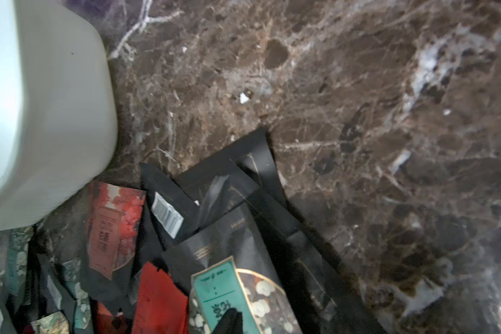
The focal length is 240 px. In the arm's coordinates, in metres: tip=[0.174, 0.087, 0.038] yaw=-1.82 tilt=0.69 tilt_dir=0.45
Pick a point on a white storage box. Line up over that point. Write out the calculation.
White storage box: pixel (19, 111)
Spot straight below the gripper: (306, 291)
Offset right in the picture ~ -0.161 m
Offset up in the picture ~ 0.091 m
Picture right, in the arm's axes = (cos(yaw), sin(yaw)) = (cos(-1.82), sin(-1.82)) = (-0.247, -0.969)
Picture up, in the arm's axes = (-sin(yaw), cos(yaw)) = (0.969, -0.247)
Move = offset right * picture right + offset up * picture up = -0.161 * (-0.247, -0.969) + 0.091 * (0.969, -0.247) = (0.128, 0.134) m
Goal = tip + move = (0.174, 0.087) + (0.128, 0.134) = (0.302, 0.221) m
Length of the move = sqrt(0.128**2 + 0.134**2) = 0.185 m
Lined up already (within 0.02 m)? 0.185 >= 0.02, so no
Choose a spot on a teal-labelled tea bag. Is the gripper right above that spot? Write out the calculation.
Teal-labelled tea bag: pixel (224, 292)
Spot straight below the gripper: (306, 291)
Offset right in the picture ~ -0.041 m
Offset up in the picture ~ -0.003 m
Picture right, in the arm's axes = (cos(yaw), sin(yaw)) = (cos(-1.82), sin(-1.82)) = (-0.247, -0.969)
Picture up, in the arm's axes = (-sin(yaw), cos(yaw)) = (0.969, -0.247)
Move = offset right * picture right + offset up * picture up = -0.041 * (-0.247, -0.969) + (-0.003) * (0.969, -0.247) = (0.007, 0.040) m
Goal = tip + move = (0.174, 0.087) + (0.007, 0.040) = (0.181, 0.127) m
Length of the move = sqrt(0.007**2 + 0.040**2) = 0.041 m
Lined up (within 0.02 m)? 0.041 >= 0.02, so no
